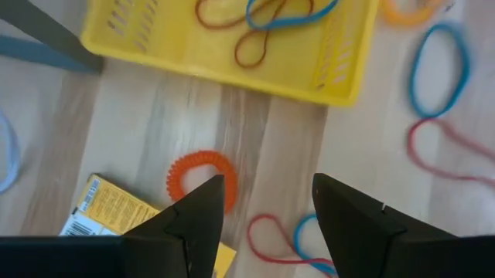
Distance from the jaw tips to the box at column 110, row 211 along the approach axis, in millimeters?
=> Roughly 49 mm.
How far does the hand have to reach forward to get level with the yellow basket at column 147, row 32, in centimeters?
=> Close to 9.7 cm.
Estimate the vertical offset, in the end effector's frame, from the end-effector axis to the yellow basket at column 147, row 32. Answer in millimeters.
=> The gripper should go 68 mm up.
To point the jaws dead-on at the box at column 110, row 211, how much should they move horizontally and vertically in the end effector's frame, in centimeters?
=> Move 10.6 cm left and 5.0 cm down.
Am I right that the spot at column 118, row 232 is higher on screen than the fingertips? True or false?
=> False.
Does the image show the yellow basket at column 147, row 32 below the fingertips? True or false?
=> False.
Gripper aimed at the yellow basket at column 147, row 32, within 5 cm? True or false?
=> false
